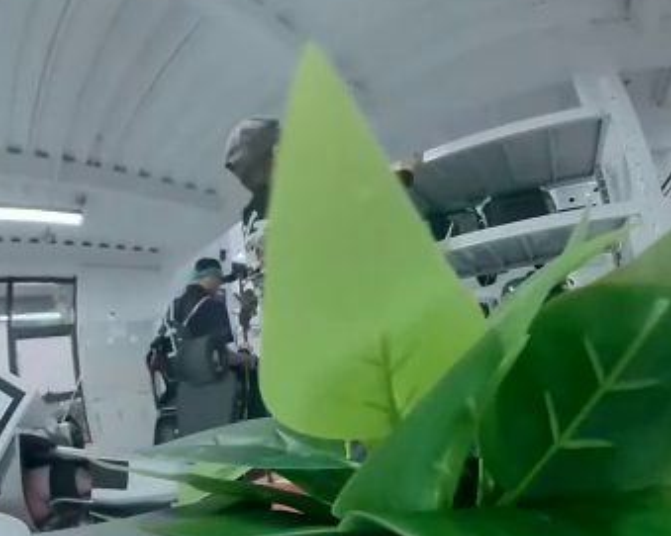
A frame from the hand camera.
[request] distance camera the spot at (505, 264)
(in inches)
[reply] Roughly 60 inches from the viewpoint.
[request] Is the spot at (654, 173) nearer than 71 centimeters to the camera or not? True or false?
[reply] false
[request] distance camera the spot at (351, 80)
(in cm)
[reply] 220 centimeters.
